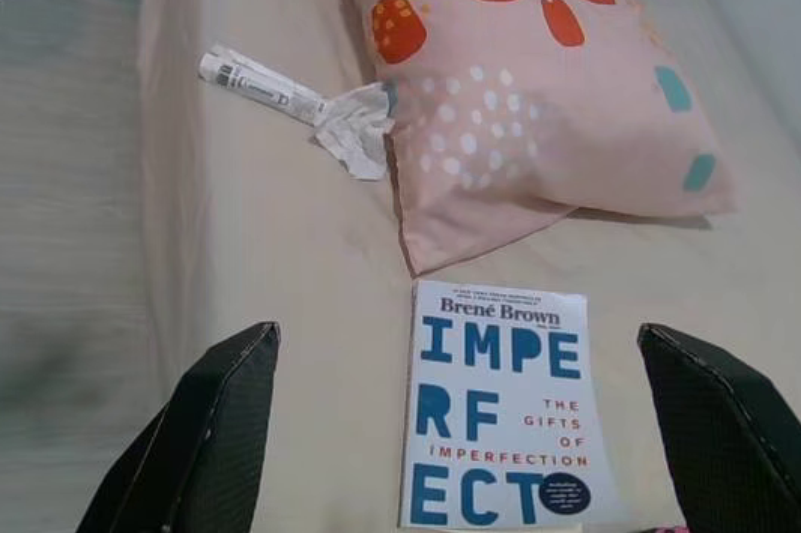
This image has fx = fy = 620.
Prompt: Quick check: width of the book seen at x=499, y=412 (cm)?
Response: Looks like 14.8 cm.

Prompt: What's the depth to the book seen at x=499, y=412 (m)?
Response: Roughly 0.480 m.

